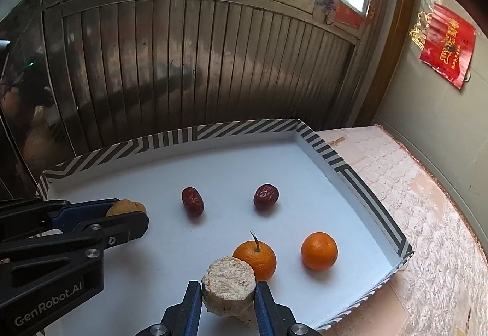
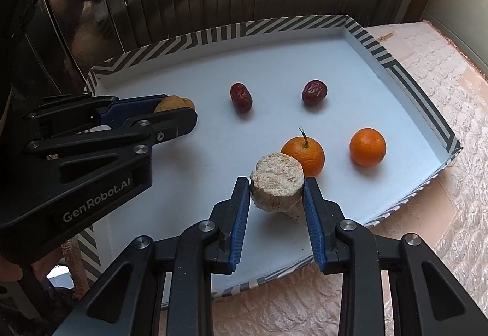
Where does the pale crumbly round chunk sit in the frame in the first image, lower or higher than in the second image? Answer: lower
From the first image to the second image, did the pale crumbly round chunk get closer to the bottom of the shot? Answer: no
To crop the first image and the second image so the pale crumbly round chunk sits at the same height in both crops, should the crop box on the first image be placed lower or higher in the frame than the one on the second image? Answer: lower
